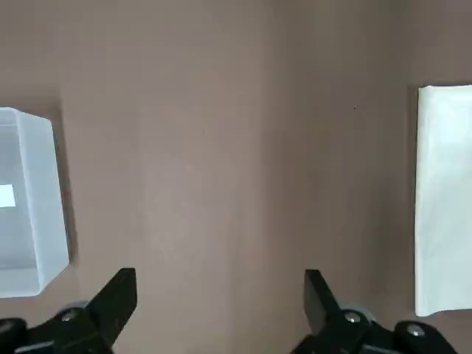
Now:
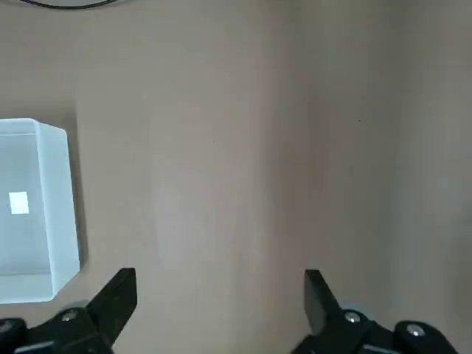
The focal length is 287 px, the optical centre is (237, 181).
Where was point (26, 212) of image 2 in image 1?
[12, 205]
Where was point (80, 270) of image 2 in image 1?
[69, 264]
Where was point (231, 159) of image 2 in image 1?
[222, 149]
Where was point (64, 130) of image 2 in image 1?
[49, 120]
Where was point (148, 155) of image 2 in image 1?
[136, 145]
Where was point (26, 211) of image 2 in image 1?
[13, 204]
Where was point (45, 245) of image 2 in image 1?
[33, 239]
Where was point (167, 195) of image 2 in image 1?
[156, 186]
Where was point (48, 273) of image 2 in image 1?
[34, 267]
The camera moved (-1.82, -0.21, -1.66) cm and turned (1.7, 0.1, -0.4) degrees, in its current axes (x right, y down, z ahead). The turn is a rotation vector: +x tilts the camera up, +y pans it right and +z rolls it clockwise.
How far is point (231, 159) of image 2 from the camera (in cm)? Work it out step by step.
Match in image 1: (222, 149)
Lens distortion: small
With the camera's turn undone = (222, 149) rotated by (-1.7, -0.1, 0.4) degrees = (222, 157)
Disparity in x = 222 - 231 = -9 px, too small to triangulate
Depth by eye: about 58.8 cm
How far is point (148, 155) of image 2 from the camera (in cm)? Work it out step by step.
Match in image 1: (136, 145)
Lens distortion: small
With the camera's turn undone = (136, 145) rotated by (-1.7, -0.1, 0.4) degrees = (136, 153)
Disparity in x = 136 - 148 = -12 px
Pixels from centre = 136 - 237 = -101 px
Depth = (focal length * move right - pixels from centre * move ahead) / disparity = (287 * (-1.82) - (-101) * (-1.66)) / (-12) = (-522.34 - 167.66) / (-12) = -690 / (-12) = 57.5 cm
